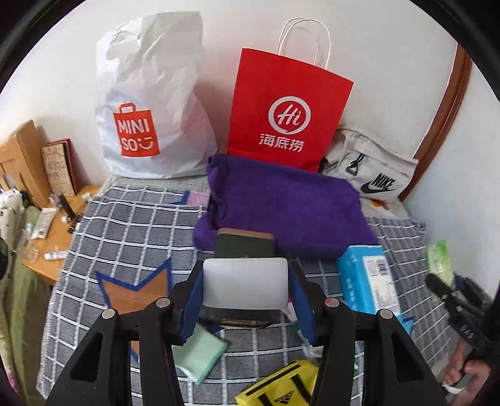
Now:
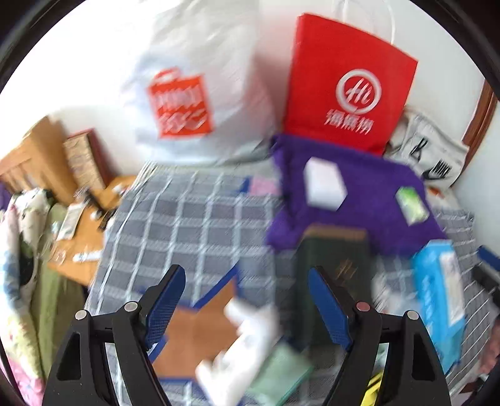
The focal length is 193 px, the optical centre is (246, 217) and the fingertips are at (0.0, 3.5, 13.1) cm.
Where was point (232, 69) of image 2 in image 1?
[175, 103]
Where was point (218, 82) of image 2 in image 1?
[164, 113]
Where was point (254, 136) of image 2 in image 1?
[194, 156]
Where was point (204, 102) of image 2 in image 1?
[151, 131]
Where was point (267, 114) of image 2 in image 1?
[207, 137]
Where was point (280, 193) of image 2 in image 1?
[209, 202]
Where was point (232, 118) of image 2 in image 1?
[174, 143]
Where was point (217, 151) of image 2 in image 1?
[163, 168]
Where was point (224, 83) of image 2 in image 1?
[168, 114]
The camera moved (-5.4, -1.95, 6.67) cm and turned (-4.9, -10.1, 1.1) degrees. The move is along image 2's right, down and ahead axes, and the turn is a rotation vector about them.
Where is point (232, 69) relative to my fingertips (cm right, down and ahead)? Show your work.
In image 1: (175, 103)
Lens distortion: too large to triangulate
Estimated depth ≈ 17.1 cm
Right of the camera ≈ -1.6 cm
Down from the camera ≈ -16.8 cm
Offset = (right, down, depth) - fingertips = (-1.6, -16.8, 17.1) - (0.0, 3.5, 13.1) = (-1.6, -20.3, 4.0) cm
Between the fingers? no
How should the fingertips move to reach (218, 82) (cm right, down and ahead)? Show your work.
In image 1: (164, 113)
Lens distortion: too large to triangulate
Estimated depth ≈ 17.9 cm
Right of the camera ≈ -3.2 cm
Down from the camera ≈ -15.5 cm
Offset = (right, down, depth) - fingertips = (-3.2, -15.5, 17.9) - (0.0, 3.5, 13.1) = (-3.2, -19.0, 4.8) cm
Between the fingers? no
